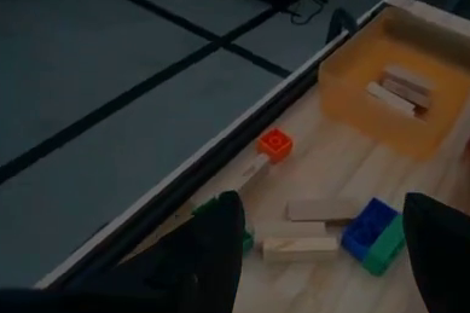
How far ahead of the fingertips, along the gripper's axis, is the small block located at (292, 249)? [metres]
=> 0.228 metres
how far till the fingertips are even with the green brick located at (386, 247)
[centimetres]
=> 22.9 centimetres
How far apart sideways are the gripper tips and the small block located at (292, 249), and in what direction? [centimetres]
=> left: 1.2 centimetres
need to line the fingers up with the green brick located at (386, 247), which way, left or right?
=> right
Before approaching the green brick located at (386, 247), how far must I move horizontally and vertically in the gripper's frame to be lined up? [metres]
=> right: 0.079 metres and down: 0.167 metres
